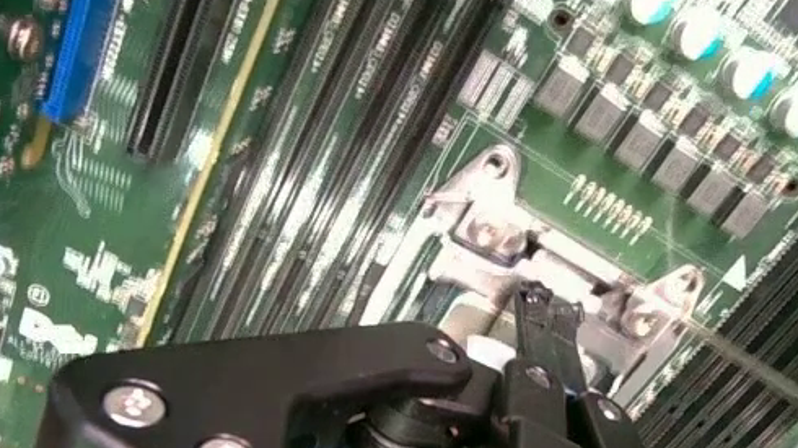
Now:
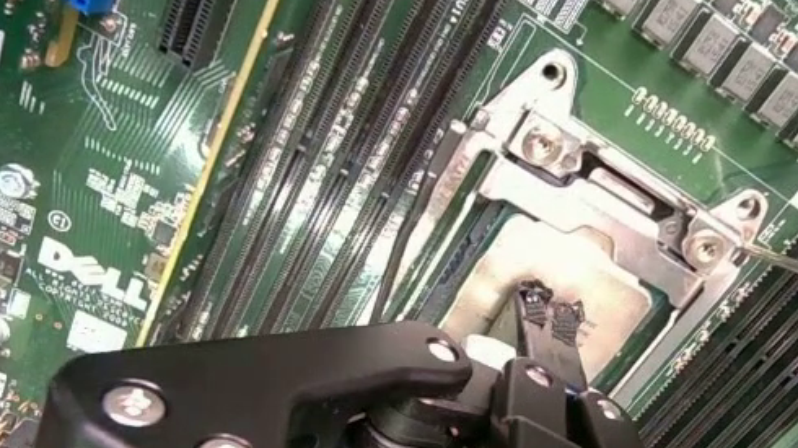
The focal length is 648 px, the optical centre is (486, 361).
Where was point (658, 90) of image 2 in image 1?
[596, 178]
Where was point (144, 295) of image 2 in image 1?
hidden
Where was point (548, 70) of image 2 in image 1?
[491, 161]
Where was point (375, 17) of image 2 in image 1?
[326, 118]
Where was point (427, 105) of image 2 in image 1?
[379, 194]
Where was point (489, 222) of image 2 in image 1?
[440, 298]
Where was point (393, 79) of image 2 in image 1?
[345, 172]
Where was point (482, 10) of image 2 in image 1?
[427, 111]
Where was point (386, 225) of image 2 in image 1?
[343, 302]
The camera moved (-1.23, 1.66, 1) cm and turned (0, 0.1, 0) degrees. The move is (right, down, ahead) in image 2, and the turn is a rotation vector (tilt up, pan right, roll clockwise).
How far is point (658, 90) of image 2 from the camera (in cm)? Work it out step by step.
Same point in image 1: (596, 178)
Lens distortion: small
Without the rotation = (596, 178) rotated by (0, -0.1, 0) degrees = (595, 178)
Shift in y = 178 - 90 = 88 px
Pixels from centre = 178 - 361 = -183 px
Depth = (focal length * move down - pixels from centre * move ahead) / shift = (648 * 1.66 - (-183) * 1) / 88 = (1075.68 - (-183)) / 88 = 1258.68 / 88 = 14.3 cm
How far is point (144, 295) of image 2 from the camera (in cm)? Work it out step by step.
Same point in image 1: hidden, so can't triangulate
Depth by eye ≈ 16.2 cm
